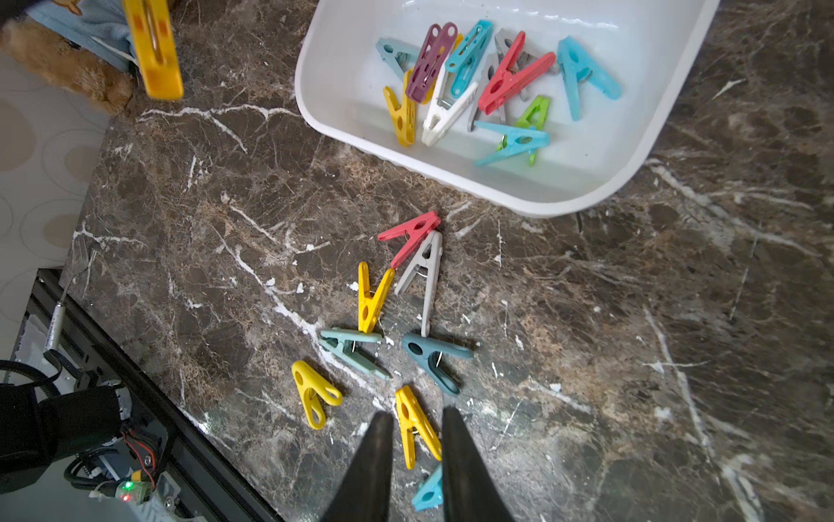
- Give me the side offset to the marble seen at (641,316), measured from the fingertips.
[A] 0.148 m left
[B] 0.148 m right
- B
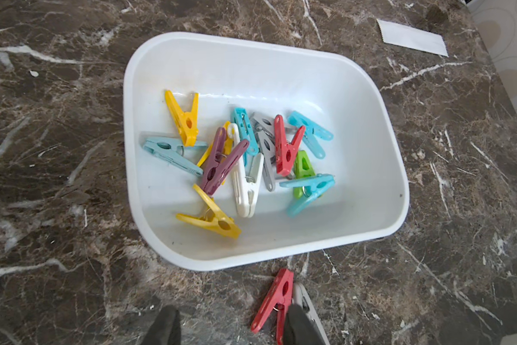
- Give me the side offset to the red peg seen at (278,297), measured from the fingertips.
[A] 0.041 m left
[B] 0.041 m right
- B
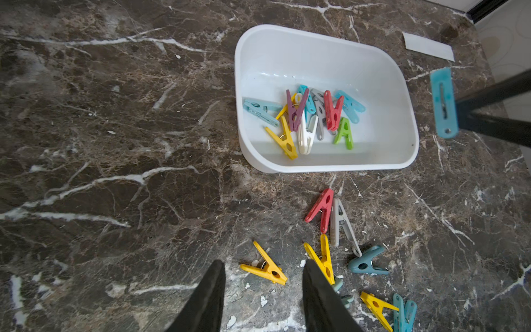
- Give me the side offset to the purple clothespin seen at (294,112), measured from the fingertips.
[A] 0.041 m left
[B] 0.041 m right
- B
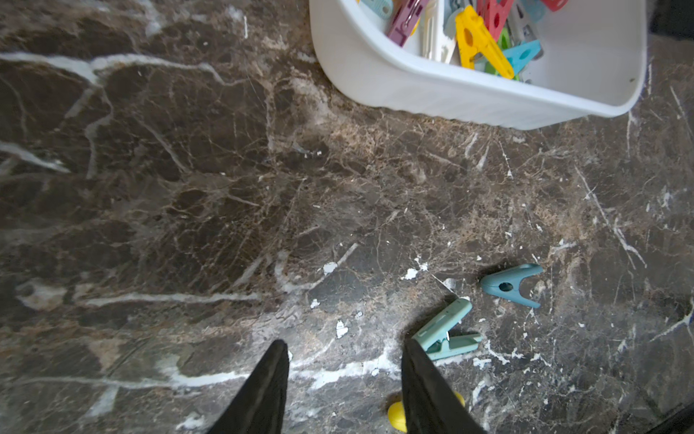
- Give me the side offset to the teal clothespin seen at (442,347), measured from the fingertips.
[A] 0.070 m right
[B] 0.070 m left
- A
